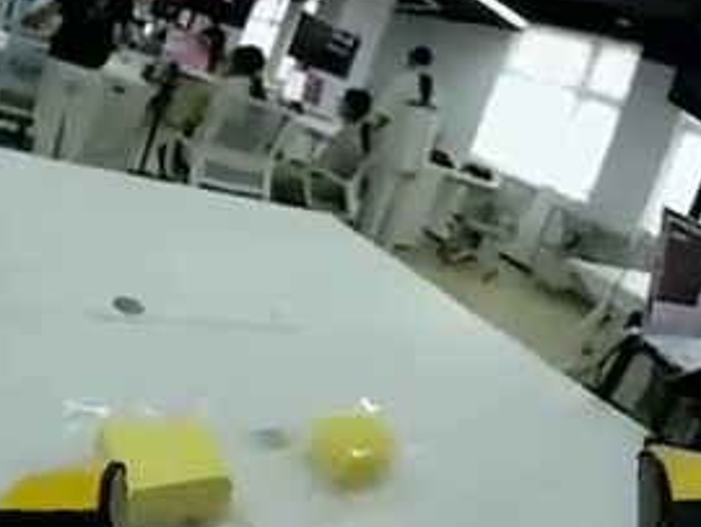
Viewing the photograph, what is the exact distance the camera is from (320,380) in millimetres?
643

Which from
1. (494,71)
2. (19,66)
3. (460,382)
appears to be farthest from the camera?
(494,71)

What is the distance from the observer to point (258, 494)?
0.426 meters

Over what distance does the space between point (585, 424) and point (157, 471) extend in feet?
2.087

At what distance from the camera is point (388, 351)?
0.788 metres

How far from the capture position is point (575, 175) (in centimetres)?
520.3

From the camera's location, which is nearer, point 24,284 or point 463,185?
point 24,284

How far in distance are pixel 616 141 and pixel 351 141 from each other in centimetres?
311.7

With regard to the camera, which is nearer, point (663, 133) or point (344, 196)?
point (344, 196)

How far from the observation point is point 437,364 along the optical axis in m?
0.804

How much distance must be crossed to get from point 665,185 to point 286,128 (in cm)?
365.7

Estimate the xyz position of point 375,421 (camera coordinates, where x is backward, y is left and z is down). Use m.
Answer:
(-0.526, -0.023, 0.156)

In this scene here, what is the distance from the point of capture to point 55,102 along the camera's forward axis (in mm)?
2525

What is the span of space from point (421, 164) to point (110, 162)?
2144mm

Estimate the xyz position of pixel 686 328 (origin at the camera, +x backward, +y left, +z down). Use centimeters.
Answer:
(-99.6, -70.0, 15.2)

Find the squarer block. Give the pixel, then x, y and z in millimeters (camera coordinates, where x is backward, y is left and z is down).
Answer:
(167, 465), at (-361, 132, 147)

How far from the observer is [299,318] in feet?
2.598

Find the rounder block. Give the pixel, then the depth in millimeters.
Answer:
[351, 445], 477 millimeters

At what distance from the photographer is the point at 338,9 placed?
5.915 m
